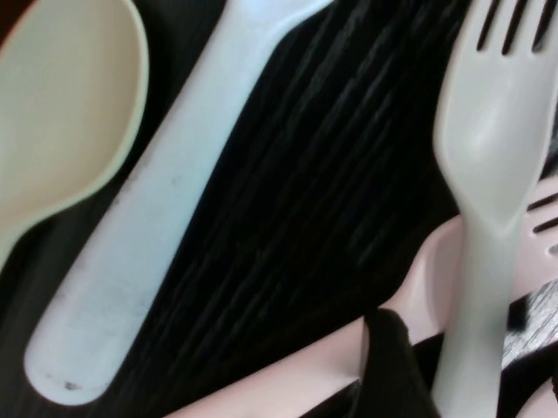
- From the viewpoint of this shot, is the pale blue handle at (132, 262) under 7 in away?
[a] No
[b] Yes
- [b] Yes
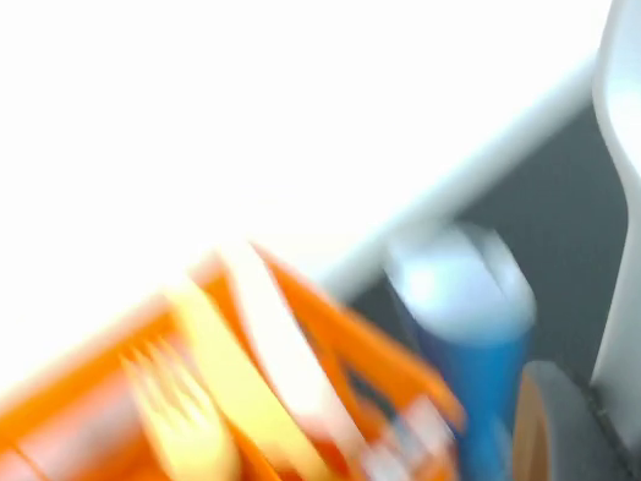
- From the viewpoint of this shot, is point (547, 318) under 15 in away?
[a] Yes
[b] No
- [b] No
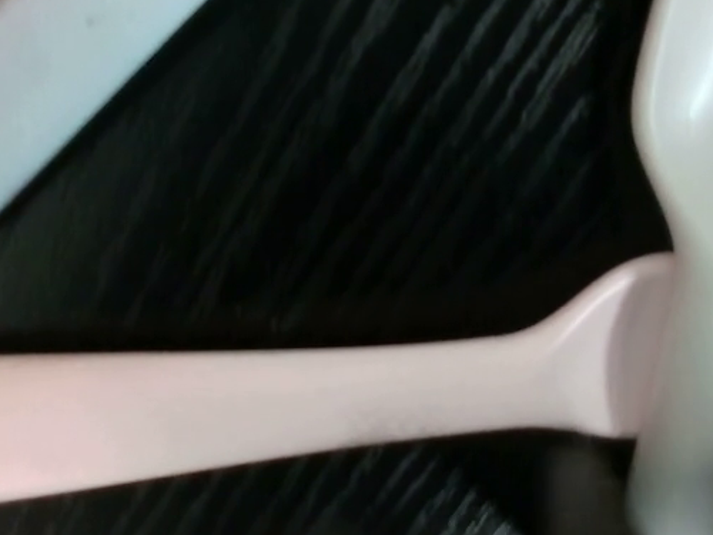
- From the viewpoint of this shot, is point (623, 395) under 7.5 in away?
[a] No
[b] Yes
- [b] Yes
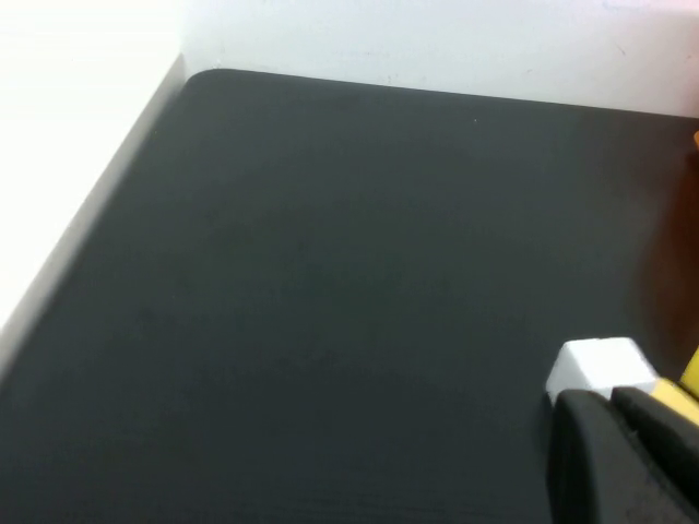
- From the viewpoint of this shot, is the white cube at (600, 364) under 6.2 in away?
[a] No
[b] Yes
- [a] No
